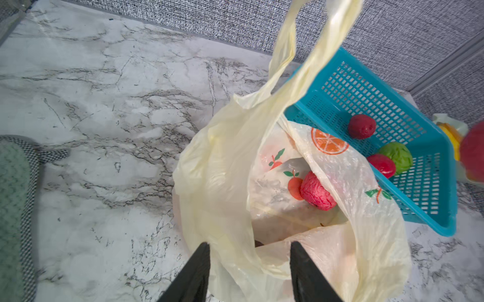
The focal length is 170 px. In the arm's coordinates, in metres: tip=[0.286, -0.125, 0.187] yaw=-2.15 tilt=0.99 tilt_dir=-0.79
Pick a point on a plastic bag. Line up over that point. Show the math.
Plastic bag: at (360, 249)
Where the gripper would land: (209, 250)
Error right in the picture ≈ 0.180 m
Error up in the picture ≈ 0.001 m
Picture right, in the arm's axes = (cos(yaw), sin(yaw)) = (cos(-2.15), sin(-2.15)) = (-0.547, -0.837)
Picture up, in the arm's axes = (-sin(yaw), cos(yaw)) = (0.837, -0.547)
Move = error right × picture right + error up × picture up = 0.180 × (-0.547, -0.837) + 0.001 × (0.837, -0.547) = (-0.098, -0.151) m
Target = tip + move = (0.286, -0.125) + (-0.098, -0.151) = (0.188, -0.276) m
Distance to move = √((-0.098)² + (-0.151)²) = 0.180 m
Lined up before moving (within 0.02 m)? 0.180 ≥ 0.02, so no
